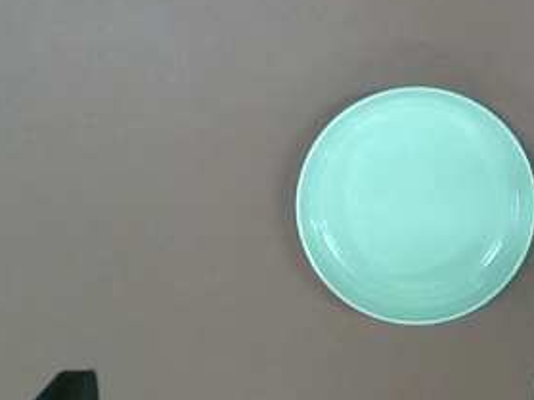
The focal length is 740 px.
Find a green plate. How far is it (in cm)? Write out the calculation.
Position in the image: (416, 205)
Edges: (417, 87), (417, 324)
Apparent size = 324 - 87 = 237 px
Physical size ≈ 20.0 cm
Distance from the camera = focal length × physical size / apparent size = 740 × 20.0 / 237 = 62.4 cm
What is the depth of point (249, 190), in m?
0.64
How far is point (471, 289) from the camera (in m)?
0.63
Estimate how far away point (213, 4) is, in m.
0.63
